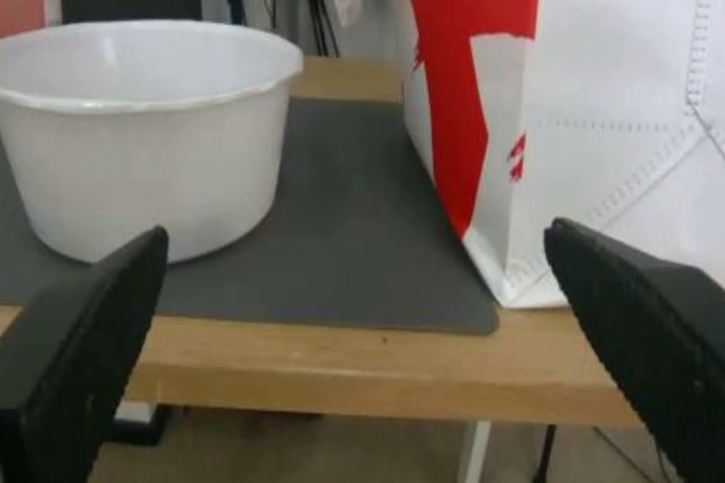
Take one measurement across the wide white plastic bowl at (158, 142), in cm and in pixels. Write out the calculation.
True size ~ 18.0 cm
Edges: (1, 142), (283, 142)
Size in pixels = 283 - 1 = 282 px
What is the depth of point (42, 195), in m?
0.289
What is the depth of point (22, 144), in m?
0.275
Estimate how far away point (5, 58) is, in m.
0.352
